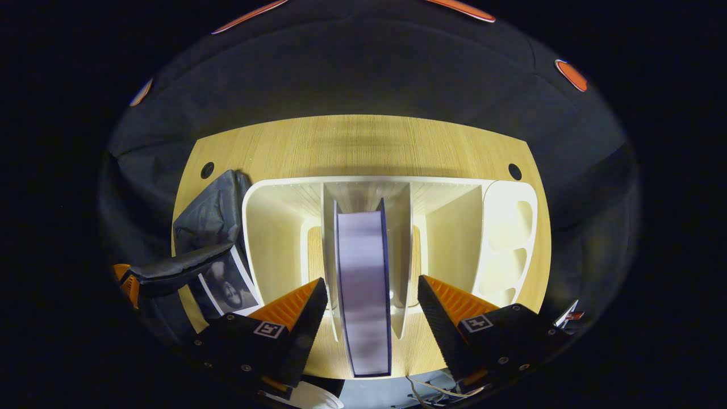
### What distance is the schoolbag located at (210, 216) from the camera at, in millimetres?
276 mm.

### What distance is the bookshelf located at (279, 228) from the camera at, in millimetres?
232 mm.

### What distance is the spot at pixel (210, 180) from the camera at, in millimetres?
333 mm.

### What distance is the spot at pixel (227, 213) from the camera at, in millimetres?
281 mm.

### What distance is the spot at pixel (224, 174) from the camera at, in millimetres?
305 mm.

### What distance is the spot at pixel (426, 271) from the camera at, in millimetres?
303 mm.

